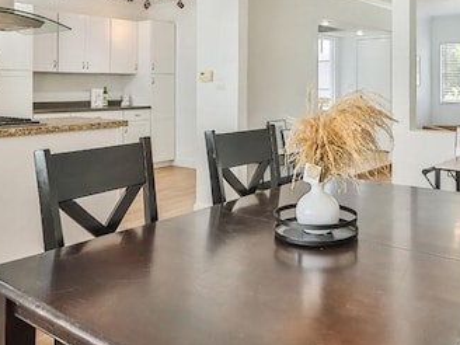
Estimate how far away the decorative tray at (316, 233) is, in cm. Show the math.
Edge pixels: (274, 224), (358, 227)
Actual size ≈ 26.1 cm
Apparent size = √((358 - 274)² + (227 - 224)²) = 84 px
Focal length ≈ 490 px
Distance from the camera = focal length × actual size / apparent size = 490 × 26.1 / 84 = 152.2 cm
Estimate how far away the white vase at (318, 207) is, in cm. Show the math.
Edge pixels: (314, 179), (314, 228)
Actual size ≈ 15.4 cm
Apparent size = 228 - 179 = 49 px
Distance from the camera = focal length × actual size / apparent size = 490 × 15.4 / 49 = 154.0 cm
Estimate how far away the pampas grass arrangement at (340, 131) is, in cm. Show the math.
Edge pixels: (286, 139), (393, 139)
Actual size ≈ 32.9 cm
Apparent size = 393 - 286 = 107 px
Distance from the camera = focal length × actual size / apparent size = 490 × 32.9 / 107 = 150.7 cm
